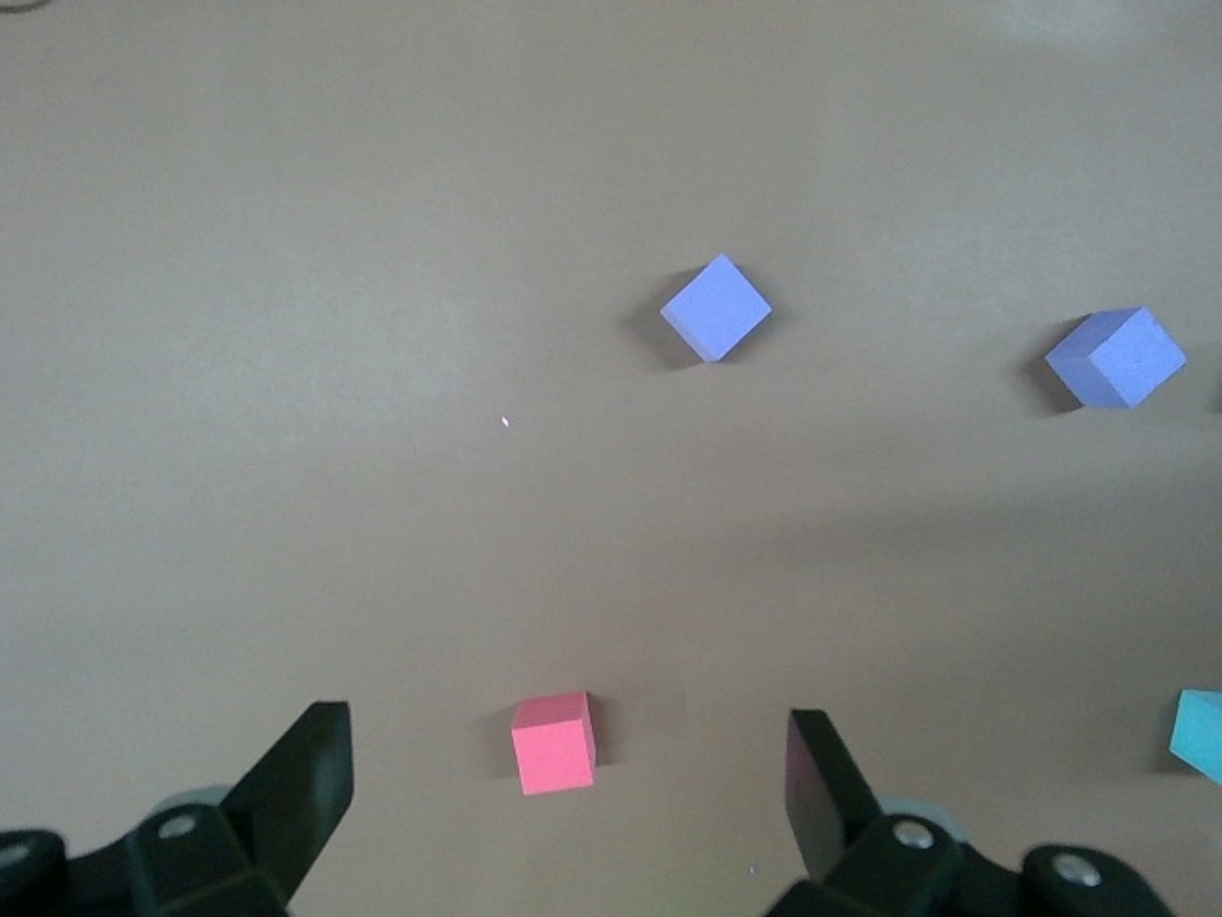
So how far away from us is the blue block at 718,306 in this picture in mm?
576 millimetres
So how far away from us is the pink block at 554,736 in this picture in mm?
619 millimetres
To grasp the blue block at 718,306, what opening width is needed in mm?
66 millimetres
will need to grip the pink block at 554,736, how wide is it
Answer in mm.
64 millimetres
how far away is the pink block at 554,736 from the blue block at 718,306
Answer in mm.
377 millimetres
